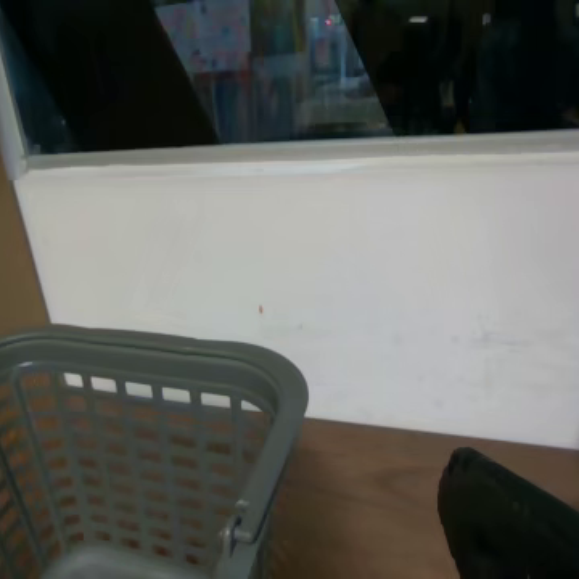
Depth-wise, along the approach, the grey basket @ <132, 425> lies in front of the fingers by 27.6 cm.
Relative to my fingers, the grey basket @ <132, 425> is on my left.
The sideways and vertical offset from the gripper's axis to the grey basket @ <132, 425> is 7.1 cm to the left and 22.6 cm down.
